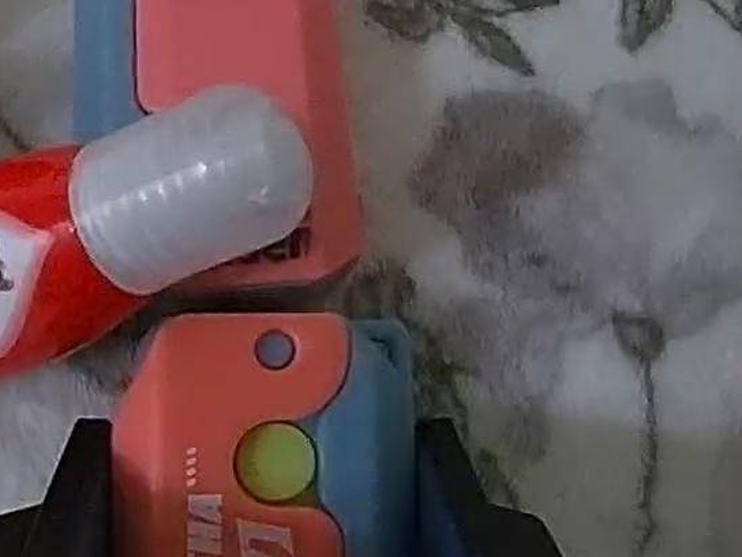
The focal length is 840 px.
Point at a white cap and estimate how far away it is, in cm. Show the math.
Location: (209, 180)
Edges: (79, 238), (301, 137)
Apparent size = sqrt((301 - 79)**2 + (238 - 137)**2) = 244 px
Real size ~ 2.7 cm
Distance from the camera = focal length * real size / apparent size = 840 * 2.7 / 244 = 9.3 cm
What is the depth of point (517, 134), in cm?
13.7
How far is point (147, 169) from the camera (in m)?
0.090
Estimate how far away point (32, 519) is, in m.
0.094
